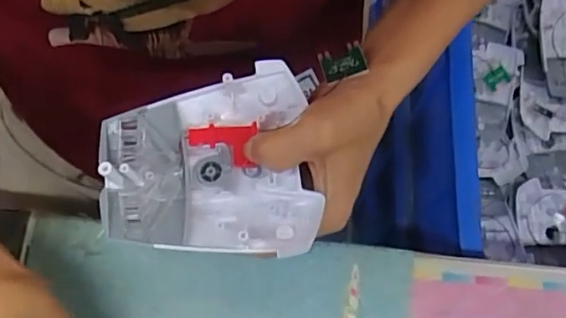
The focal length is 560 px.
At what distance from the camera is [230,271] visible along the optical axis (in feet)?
1.09

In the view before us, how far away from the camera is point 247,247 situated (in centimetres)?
27.5

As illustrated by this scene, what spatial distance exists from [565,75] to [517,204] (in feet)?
0.48

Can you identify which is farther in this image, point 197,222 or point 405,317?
point 405,317

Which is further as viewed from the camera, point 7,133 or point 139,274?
point 7,133

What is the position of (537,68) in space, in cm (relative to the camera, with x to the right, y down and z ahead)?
(27.2, -9.7, 59.4)

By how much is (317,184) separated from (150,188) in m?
0.09

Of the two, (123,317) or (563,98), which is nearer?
(123,317)

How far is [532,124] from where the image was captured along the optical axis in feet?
1.94

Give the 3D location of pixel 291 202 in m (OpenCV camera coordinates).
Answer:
(0.005, 0.023, 0.288)

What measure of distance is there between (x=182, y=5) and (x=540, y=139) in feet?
1.50

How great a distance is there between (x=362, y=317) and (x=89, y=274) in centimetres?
16.2

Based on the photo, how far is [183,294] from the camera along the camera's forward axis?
12.89 inches

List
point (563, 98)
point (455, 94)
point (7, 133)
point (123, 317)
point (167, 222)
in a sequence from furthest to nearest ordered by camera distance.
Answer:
point (563, 98) → point (7, 133) → point (455, 94) → point (123, 317) → point (167, 222)

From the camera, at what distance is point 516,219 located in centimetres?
58.7

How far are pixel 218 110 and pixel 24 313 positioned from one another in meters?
0.14

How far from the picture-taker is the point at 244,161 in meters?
0.29

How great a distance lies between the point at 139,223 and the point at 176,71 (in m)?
0.17

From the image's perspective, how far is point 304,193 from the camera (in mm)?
287

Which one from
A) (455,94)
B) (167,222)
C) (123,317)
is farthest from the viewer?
(455,94)

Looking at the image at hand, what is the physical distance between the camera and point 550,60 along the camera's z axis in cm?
58.7

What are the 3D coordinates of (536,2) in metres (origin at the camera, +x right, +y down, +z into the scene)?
(0.280, -0.173, 0.617)

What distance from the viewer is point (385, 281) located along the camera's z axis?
330mm
